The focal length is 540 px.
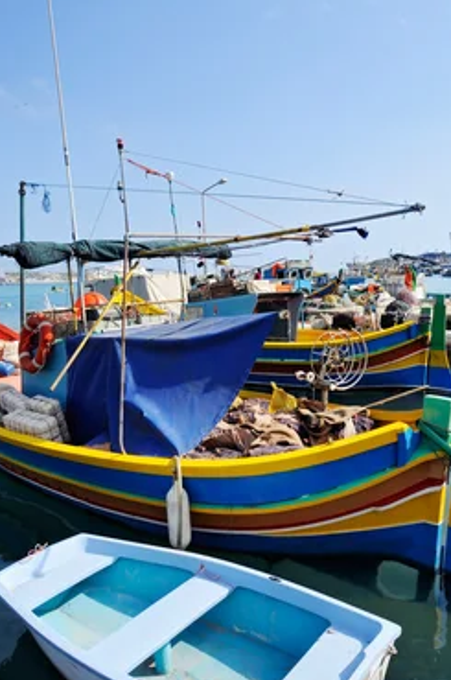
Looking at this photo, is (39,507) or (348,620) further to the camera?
(39,507)

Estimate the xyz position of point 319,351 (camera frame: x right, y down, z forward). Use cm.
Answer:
(244, 31, 1406)

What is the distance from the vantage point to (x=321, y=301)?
28.4 meters

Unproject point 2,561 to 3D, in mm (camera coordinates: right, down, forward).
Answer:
(-2798, 2789, 6788)

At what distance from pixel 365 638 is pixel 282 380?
1065 cm

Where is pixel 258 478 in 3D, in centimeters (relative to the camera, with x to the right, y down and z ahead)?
(37, 154, 597)

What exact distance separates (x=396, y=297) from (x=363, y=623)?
85.1 feet

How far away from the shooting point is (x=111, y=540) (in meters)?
5.60

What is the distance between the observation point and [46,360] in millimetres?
8656

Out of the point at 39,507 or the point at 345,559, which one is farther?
the point at 39,507

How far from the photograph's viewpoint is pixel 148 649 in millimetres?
3905

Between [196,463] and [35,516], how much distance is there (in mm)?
3306

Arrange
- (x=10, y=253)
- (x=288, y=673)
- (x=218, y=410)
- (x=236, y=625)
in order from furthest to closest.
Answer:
(x=10, y=253) → (x=218, y=410) → (x=236, y=625) → (x=288, y=673)

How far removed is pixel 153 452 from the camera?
6.82 m

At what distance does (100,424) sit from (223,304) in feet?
23.4

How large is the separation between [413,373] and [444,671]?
9057 mm

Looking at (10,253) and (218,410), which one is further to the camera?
(10,253)

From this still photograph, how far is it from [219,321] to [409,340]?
6843mm

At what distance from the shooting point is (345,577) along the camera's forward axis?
6077 millimetres

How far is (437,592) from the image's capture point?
5.67 metres

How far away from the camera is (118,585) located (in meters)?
5.41

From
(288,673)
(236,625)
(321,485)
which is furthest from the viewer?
(321,485)

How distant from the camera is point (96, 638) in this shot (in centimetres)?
475
